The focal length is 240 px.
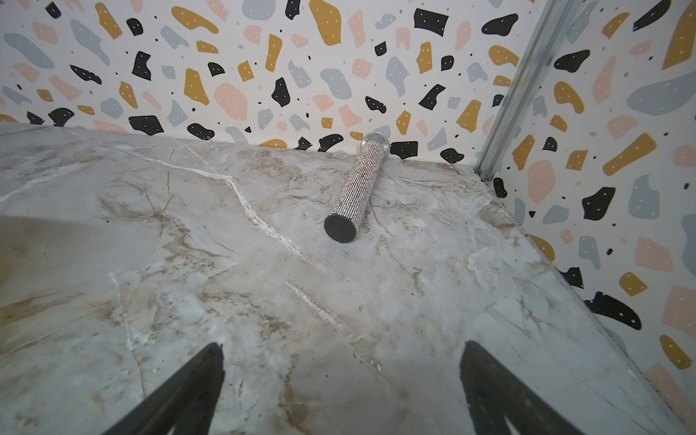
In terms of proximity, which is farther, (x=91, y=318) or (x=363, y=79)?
(x=363, y=79)

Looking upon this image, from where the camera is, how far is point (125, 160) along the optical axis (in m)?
0.368

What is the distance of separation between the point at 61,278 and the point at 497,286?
1.348ft

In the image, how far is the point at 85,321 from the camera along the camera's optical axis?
190 millimetres

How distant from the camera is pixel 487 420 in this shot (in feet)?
0.261

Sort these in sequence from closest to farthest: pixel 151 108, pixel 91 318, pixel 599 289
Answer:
pixel 91 318, pixel 599 289, pixel 151 108

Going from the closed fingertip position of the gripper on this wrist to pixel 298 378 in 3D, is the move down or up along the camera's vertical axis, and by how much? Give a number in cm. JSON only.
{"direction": "down", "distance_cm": 5.9}

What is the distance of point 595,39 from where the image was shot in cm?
32.3

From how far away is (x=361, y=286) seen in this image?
9.40 inches

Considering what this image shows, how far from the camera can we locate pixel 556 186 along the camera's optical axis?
1.189 ft

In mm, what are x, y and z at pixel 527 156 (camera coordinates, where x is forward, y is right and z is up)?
(415, 316, 93)

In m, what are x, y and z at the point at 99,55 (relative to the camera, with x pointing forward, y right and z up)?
(0.402, -0.400, 0.246)

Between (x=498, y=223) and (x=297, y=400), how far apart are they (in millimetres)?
319

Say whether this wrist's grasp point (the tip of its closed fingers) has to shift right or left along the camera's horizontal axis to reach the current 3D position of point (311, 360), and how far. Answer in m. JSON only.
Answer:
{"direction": "left", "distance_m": 0.022}

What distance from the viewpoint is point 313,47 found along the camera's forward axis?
399 millimetres

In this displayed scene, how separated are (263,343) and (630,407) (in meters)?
0.278

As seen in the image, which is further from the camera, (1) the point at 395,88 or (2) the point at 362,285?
(1) the point at 395,88

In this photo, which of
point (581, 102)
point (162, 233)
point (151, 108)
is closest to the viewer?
point (162, 233)

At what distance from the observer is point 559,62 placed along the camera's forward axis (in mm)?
370

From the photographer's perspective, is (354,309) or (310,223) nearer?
(354,309)

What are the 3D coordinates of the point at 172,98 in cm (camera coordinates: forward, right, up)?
(44.0, -30.7, 19.7)

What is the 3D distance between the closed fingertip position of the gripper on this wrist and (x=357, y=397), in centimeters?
10.2

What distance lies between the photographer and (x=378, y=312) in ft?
0.721

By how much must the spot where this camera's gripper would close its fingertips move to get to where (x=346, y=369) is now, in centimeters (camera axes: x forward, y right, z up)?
(8.8, 0.4, -5.8)

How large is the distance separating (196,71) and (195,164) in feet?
0.534

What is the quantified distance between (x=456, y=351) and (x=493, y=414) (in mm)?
137

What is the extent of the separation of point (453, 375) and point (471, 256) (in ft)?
0.448
